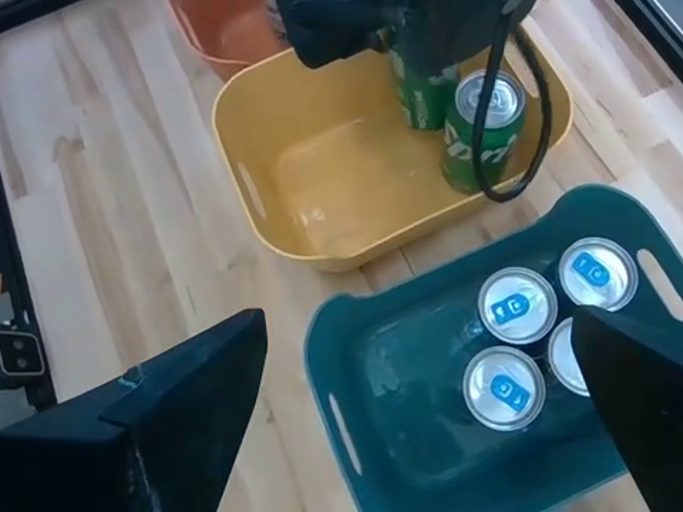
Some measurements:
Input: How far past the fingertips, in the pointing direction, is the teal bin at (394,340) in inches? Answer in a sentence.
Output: Ignoring sideways offset, the teal bin at (394,340) is ahead of the fingertips along the tool axis by 11.1 inches.
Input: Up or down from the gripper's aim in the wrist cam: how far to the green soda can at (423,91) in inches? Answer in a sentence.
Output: In the end effector frame, the vertical misalignment between the approach axis and the green soda can at (423,91) is 1.8 inches up.
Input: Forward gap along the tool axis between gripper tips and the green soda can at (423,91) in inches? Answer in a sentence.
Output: Only counting the approach direction, the green soda can at (423,91) is forward of the fingertip plane by 12.8 inches.
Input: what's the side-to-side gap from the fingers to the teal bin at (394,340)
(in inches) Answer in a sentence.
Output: Lining my fingers up with the teal bin at (394,340) takes a sideways move of 0.1 inches to the left.
